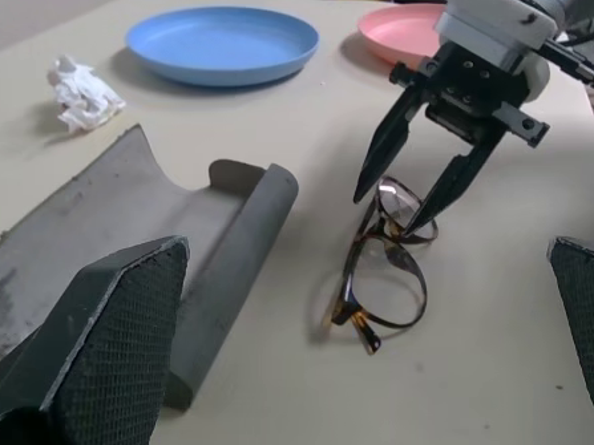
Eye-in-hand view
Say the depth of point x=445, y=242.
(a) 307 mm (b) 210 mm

(a)

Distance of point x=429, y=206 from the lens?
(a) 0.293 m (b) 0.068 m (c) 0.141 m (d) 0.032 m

(a)

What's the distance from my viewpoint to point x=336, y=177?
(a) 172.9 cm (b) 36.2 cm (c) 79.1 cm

(b)

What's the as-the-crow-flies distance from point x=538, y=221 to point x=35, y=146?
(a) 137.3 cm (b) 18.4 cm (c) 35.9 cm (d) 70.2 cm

(c)

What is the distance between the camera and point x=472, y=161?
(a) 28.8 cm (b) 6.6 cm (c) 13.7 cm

(a)

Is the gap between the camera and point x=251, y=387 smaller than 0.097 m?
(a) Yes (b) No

(b)

